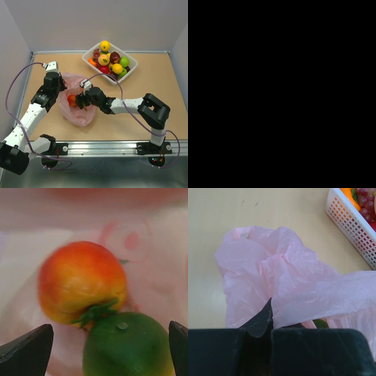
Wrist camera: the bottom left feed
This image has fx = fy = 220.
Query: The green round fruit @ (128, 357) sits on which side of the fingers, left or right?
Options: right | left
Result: right
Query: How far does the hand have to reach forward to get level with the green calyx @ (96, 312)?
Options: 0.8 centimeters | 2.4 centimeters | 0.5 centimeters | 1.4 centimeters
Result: 2.4 centimeters
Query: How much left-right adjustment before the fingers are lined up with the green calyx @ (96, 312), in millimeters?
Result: left 11 millimeters
